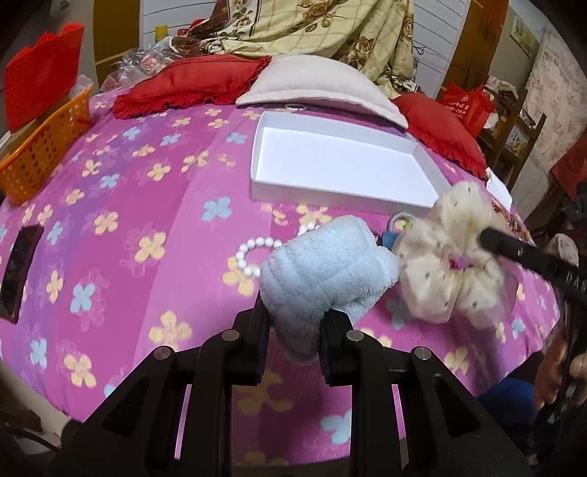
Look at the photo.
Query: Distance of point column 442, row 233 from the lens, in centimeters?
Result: 14.7 cm
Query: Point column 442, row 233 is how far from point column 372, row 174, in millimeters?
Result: 224 mm
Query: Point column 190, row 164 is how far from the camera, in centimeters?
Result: 29.7 cm
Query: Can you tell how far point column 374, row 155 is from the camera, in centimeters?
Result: 38.7 cm
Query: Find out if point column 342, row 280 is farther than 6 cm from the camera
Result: Yes
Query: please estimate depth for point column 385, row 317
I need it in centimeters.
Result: 20.5 cm
